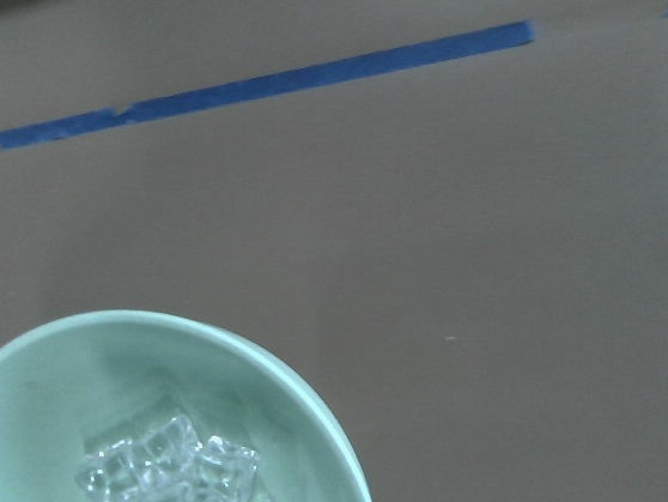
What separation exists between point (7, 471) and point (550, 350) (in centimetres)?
21.3

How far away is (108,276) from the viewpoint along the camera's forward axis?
0.889 ft

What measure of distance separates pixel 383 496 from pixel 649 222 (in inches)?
6.41

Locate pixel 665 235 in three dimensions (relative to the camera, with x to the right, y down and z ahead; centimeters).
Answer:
(13.5, -0.6, 22.7)

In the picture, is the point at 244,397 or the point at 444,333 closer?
the point at 244,397

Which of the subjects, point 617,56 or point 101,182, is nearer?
point 617,56

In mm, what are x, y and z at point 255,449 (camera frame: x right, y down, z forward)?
(-29, 73, 201)

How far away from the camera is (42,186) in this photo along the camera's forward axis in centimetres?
27.8

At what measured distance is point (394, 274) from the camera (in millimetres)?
247

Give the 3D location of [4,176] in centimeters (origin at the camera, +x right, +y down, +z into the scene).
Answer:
(-16.9, -3.8, 28.2)

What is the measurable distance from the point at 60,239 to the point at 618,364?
26.4 cm

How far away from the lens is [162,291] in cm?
26.6

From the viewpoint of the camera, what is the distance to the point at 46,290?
0.909ft

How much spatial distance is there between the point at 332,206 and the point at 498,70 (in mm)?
93

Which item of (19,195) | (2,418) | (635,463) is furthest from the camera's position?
(19,195)

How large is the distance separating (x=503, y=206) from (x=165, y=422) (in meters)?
0.16

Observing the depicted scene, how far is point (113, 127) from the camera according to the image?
0.27 metres

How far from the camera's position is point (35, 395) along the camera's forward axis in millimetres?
193

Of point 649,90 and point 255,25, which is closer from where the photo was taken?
point 649,90

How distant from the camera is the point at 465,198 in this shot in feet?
0.79

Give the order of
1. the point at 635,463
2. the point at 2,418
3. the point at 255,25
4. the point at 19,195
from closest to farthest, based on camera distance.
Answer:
the point at 2,418, the point at 635,463, the point at 255,25, the point at 19,195

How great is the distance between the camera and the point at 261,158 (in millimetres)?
258

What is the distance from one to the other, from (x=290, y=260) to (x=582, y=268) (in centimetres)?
12.6
